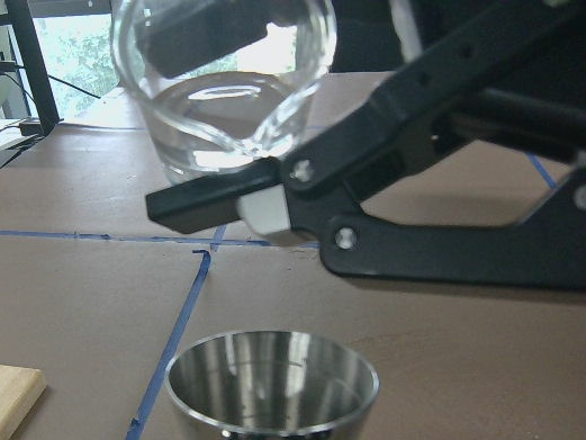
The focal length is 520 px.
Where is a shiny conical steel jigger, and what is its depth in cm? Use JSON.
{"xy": [272, 404], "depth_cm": 19.9}
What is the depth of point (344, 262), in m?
0.119
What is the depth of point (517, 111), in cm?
10.6
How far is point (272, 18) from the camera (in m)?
0.123
